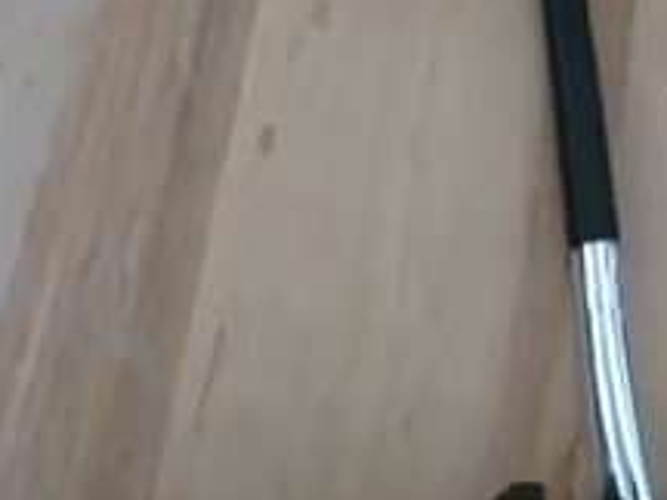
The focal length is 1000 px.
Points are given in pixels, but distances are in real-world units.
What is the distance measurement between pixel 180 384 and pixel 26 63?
4.6 centimetres

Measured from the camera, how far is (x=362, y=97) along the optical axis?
125mm

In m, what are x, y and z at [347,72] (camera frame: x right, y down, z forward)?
(0.002, -0.021, 0.126)

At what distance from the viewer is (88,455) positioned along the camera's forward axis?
11.7cm

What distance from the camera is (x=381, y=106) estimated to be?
12.4cm

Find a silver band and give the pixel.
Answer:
(609, 371)

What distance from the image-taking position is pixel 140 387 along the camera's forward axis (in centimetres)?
11.9

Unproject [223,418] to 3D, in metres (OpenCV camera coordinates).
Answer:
(-0.012, 0.019, 0.116)

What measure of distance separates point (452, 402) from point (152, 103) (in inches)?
2.06

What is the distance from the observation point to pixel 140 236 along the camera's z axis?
12.5 cm

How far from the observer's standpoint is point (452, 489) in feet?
0.353

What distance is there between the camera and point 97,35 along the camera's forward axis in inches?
5.30

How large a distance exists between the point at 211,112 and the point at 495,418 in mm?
51

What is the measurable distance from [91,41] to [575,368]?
7.3 centimetres

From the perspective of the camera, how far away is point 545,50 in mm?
122
